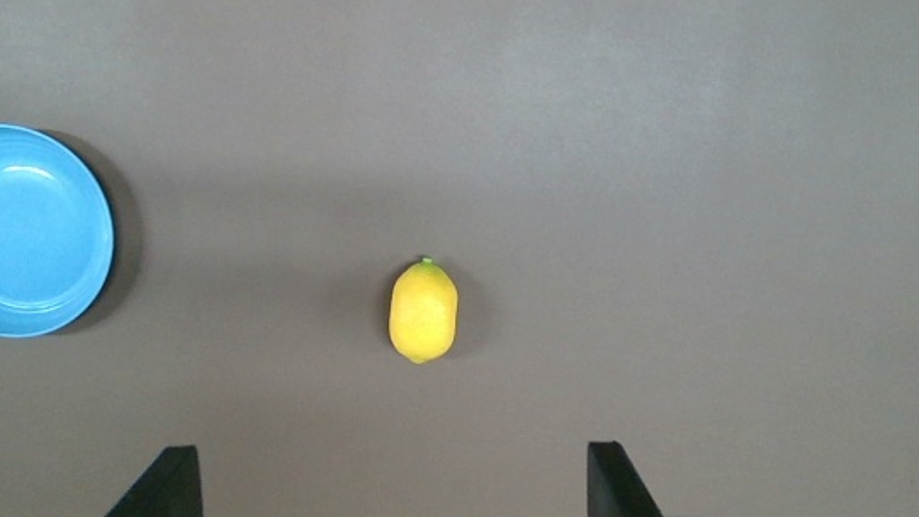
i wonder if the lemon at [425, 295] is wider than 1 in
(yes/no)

yes

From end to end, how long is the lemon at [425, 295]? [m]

0.093 m

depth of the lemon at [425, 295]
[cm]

56.1 cm

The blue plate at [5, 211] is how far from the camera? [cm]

62.0 cm

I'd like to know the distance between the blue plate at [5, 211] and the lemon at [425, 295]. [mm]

411 mm

